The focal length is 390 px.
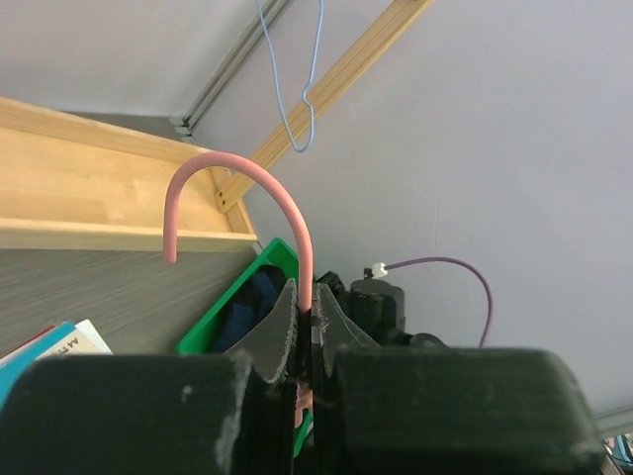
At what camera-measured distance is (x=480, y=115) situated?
68.1 centimetres

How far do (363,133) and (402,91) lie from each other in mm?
108

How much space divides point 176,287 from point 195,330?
12.2cm

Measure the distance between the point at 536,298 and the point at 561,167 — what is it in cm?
23.5

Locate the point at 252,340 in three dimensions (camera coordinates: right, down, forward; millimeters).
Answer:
(-15, 23, 89)

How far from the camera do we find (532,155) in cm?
65.6

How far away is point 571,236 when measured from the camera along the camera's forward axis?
25.73 inches

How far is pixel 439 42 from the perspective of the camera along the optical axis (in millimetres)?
688

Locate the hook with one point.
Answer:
[248,166]

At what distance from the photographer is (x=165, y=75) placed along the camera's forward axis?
810 mm

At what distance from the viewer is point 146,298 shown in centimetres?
62.0

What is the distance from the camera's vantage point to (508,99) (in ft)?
2.15

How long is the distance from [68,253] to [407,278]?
0.61 m

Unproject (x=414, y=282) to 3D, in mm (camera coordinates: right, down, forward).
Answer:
(202, 89, 805)

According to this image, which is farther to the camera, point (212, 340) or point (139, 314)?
point (212, 340)

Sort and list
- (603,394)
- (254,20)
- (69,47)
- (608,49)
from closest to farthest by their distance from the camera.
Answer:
(608,49)
(69,47)
(603,394)
(254,20)

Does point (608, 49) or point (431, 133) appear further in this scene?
point (431, 133)

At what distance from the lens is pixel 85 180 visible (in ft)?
2.14
